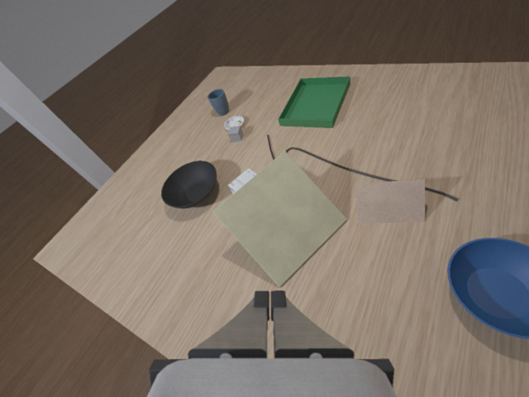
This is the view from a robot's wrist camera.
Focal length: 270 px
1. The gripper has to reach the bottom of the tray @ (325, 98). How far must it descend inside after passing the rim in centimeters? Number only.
2.1
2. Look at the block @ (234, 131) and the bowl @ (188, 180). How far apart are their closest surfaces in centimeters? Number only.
11.1
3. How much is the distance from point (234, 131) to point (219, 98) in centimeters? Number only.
13.8
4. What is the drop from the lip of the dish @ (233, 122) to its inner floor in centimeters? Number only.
0.9
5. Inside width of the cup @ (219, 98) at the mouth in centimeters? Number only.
4.5
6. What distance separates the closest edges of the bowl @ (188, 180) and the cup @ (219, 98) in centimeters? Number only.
22.3
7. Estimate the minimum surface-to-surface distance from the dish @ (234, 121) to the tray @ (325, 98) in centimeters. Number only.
10.9
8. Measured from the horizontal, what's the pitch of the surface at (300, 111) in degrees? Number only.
0
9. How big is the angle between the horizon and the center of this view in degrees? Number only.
49
